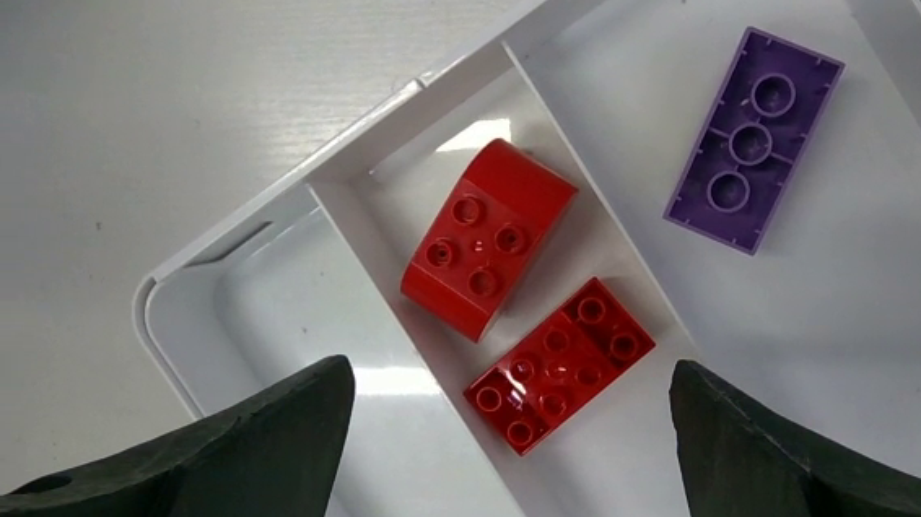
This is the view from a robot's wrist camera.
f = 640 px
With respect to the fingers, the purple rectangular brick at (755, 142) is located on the right.
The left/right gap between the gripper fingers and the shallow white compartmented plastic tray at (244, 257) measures 0.104m to the left.
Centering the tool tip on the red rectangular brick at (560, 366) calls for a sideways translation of 0.015m to the right.
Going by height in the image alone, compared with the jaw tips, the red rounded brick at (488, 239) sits higher.
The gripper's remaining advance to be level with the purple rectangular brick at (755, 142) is 0.086m.
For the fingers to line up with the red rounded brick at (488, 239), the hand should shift 0.009m to the left.
